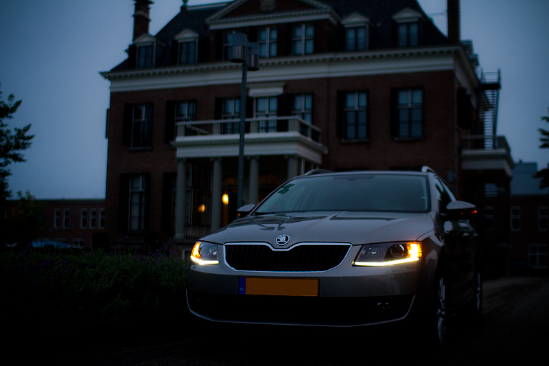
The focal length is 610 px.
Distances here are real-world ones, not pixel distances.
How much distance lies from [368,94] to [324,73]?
2.33m

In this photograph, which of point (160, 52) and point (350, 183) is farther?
point (160, 52)

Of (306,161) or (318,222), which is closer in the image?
(318,222)

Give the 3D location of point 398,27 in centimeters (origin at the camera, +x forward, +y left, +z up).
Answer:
(2778, -565, 708)

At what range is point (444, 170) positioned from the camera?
87.4 feet

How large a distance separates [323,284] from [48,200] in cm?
6628

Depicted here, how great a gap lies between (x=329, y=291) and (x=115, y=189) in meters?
28.8

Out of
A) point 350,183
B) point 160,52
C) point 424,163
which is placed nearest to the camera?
point 350,183

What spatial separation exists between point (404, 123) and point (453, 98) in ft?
7.77

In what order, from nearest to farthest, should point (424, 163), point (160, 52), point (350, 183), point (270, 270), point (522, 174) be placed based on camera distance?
point (270, 270)
point (350, 183)
point (424, 163)
point (160, 52)
point (522, 174)

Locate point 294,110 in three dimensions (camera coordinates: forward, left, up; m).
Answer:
(28.92, -0.96, 3.46)

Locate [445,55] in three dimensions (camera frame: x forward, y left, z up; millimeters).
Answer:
(26812, -7543, 5623)

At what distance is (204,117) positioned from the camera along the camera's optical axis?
1196 inches

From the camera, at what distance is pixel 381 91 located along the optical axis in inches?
1085

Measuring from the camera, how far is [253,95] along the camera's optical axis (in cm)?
2941

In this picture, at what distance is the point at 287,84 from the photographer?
29.1 metres

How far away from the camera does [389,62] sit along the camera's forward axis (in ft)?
90.2

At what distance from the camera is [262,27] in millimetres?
29594

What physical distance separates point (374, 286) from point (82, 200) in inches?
2475

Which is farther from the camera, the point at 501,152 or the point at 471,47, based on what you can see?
the point at 471,47

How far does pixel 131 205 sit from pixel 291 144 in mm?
10475

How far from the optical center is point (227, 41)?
3036 centimetres

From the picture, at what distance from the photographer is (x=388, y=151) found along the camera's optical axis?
2738 centimetres
